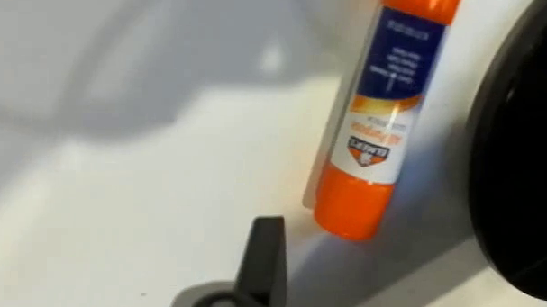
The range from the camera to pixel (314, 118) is 25.7 cm.
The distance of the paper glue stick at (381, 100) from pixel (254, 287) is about 12.7 cm.
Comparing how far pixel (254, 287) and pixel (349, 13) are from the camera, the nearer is pixel (254, 287).
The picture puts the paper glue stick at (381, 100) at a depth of 23.7 cm.
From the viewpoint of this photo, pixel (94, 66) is 22.4 cm away.
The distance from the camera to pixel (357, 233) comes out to 25.4 cm.
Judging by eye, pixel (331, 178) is 25.4 cm from the camera.
